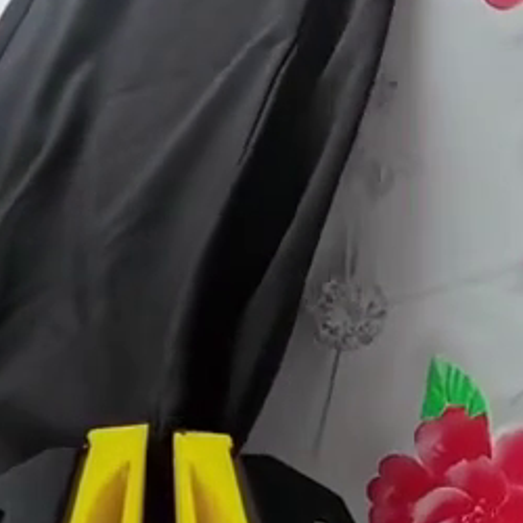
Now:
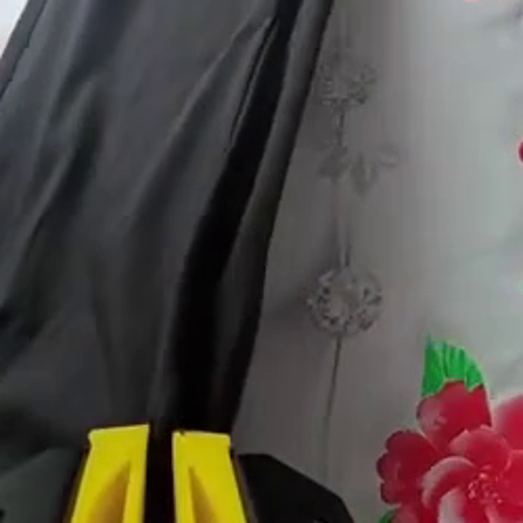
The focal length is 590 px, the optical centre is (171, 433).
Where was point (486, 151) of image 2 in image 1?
[507, 169]
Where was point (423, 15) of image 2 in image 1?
[452, 23]
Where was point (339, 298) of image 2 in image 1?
[342, 308]
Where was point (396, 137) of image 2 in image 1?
[414, 144]
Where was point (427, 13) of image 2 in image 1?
[456, 21]
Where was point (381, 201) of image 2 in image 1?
[393, 211]
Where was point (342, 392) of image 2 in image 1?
[335, 408]
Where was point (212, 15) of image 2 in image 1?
[231, 1]
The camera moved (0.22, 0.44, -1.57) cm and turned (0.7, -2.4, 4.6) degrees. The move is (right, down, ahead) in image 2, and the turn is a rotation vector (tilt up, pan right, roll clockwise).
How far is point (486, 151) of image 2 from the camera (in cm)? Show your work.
Match in image 1: (507, 169)
Lens distortion: too large to triangulate
Estimated depth ≈ 21.9 cm
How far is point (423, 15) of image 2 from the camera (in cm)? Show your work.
Match in image 1: (452, 23)
Lens distortion: too large to triangulate
Estimated depth ≈ 23.6 cm
